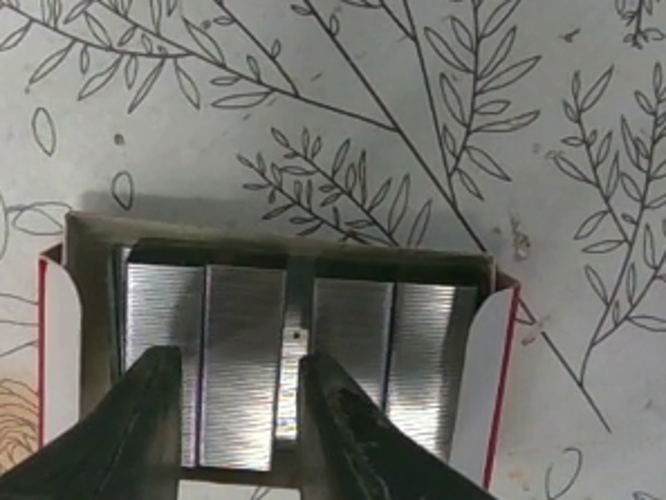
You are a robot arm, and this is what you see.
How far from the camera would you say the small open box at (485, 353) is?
Approx. 154 millimeters
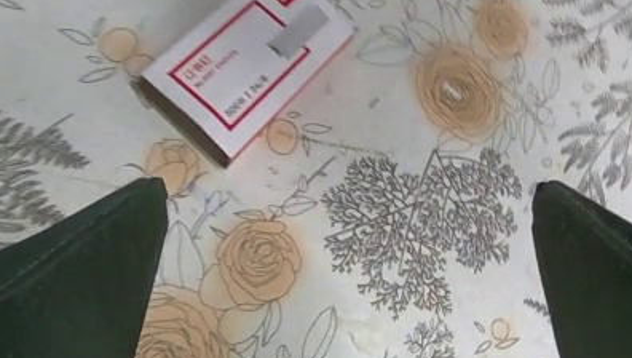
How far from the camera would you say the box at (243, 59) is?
Approx. 223 millimeters
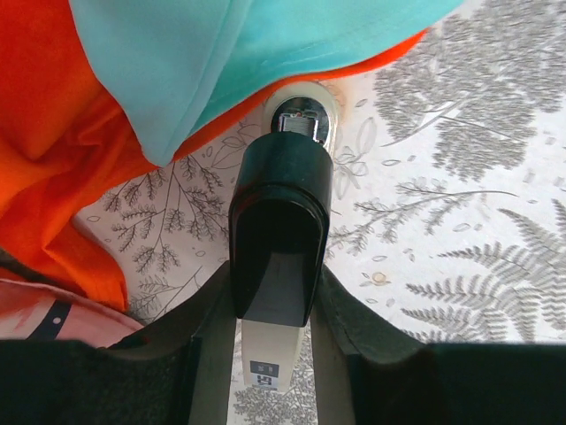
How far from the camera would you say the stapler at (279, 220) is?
Approx. 97 millimeters
